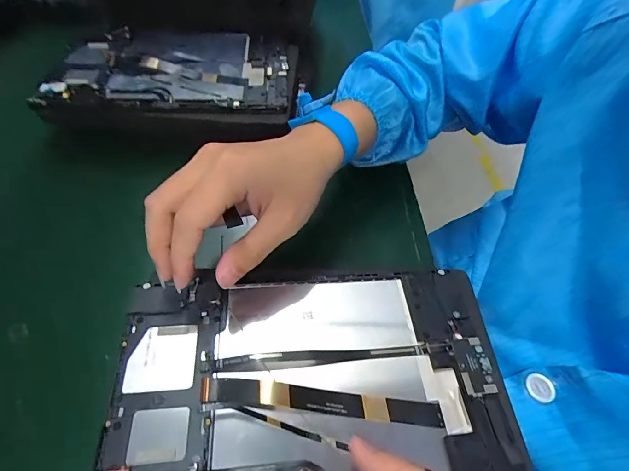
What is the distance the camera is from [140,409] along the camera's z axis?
0.215 m

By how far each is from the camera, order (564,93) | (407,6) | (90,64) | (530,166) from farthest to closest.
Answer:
(407,6), (90,64), (530,166), (564,93)

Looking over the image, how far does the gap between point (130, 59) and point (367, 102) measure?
0.261m

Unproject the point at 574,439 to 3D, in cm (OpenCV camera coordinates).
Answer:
(17.1, 13.4, 23.8)

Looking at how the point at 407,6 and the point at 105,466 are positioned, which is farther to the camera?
the point at 407,6

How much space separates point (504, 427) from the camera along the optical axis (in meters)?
0.221

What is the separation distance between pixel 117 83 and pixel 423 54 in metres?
0.299

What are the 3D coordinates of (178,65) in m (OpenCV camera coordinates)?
(-0.143, -0.179, 0.380)

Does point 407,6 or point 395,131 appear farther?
point 407,6

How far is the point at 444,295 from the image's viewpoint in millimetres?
271

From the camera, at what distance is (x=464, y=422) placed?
8.78 inches

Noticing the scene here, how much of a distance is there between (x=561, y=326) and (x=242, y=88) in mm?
342

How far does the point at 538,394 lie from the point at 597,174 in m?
0.160

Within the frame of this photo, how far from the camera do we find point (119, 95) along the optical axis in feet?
1.148

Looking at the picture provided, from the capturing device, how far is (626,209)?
0.206 metres

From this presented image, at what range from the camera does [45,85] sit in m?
0.341

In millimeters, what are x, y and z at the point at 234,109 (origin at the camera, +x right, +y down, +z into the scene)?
(-77, -121, 348)

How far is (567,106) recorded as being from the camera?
0.745 feet

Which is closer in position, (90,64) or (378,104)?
(378,104)

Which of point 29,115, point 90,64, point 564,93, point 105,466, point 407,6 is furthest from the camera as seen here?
point 407,6

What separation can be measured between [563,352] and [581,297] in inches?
1.68

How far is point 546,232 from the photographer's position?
251 mm

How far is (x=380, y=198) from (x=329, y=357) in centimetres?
18.0
